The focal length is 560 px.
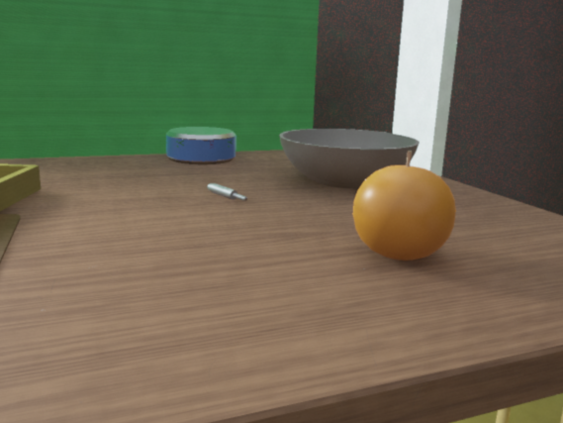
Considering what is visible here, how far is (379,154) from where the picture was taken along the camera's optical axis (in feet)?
1.71

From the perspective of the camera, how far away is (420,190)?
33.9 centimetres

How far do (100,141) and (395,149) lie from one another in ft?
1.64

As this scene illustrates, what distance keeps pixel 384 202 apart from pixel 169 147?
0.39 meters

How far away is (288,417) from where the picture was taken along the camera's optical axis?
0.21 meters

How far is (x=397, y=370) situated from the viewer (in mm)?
237

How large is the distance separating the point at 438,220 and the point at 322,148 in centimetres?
20.3

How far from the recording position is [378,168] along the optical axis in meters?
0.53

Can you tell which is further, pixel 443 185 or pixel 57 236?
pixel 57 236

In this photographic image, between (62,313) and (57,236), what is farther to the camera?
(57,236)

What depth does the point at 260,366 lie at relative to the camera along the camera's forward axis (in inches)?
9.34

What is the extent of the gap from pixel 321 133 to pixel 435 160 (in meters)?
1.20

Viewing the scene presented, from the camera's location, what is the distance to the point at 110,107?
0.84 metres

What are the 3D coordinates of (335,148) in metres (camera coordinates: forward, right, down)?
(0.518, 0.051, -0.059)

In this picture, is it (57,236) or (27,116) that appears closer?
(57,236)

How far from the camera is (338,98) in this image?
8.972ft

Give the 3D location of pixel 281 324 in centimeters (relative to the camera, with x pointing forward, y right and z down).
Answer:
(27.5, 0.0, 5.6)
